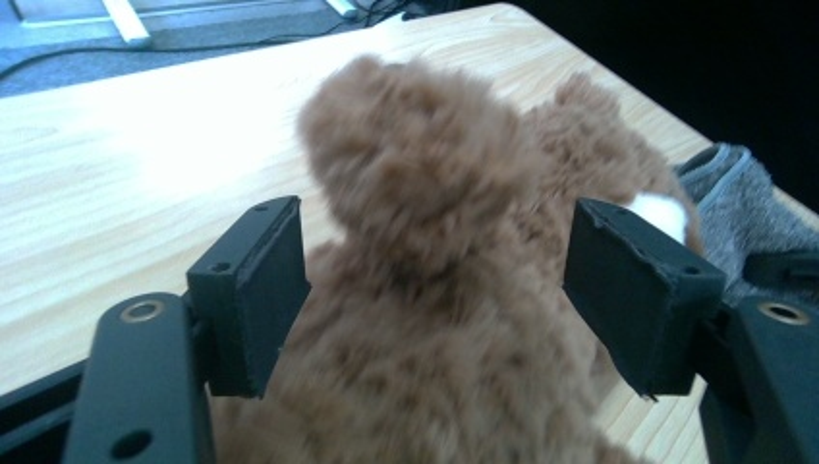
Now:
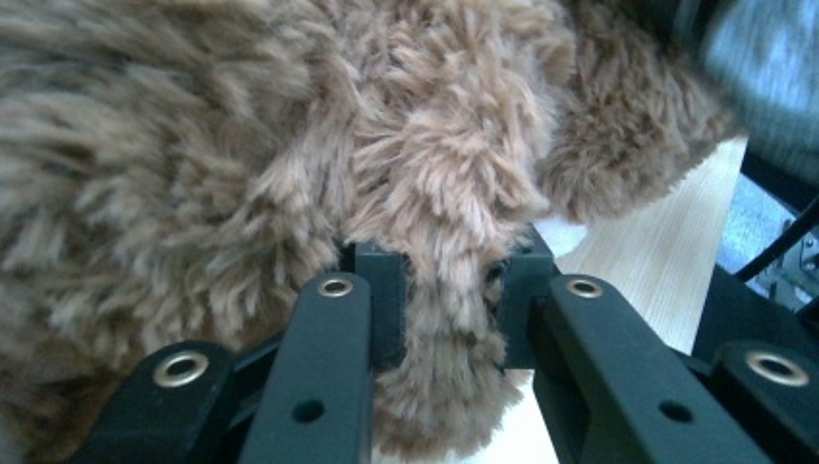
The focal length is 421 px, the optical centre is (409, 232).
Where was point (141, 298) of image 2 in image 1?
out of view
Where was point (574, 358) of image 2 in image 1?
on the gripper
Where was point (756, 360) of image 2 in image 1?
on the gripper
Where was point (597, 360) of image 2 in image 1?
on the gripper
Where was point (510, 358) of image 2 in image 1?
on the gripper
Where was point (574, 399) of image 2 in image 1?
on the gripper
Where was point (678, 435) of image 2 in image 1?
on the gripper
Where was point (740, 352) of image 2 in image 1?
on the gripper
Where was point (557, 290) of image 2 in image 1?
on the gripper
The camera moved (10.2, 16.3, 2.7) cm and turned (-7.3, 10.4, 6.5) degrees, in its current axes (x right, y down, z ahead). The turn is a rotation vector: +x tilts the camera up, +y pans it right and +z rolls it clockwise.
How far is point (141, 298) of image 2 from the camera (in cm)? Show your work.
Match in image 1: out of view, so can't triangulate
Depth by eye ≈ 9.0 cm
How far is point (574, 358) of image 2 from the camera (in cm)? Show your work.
Match in image 1: it moves with the camera, so can't triangulate
Depth by eye ≈ 6.5 cm
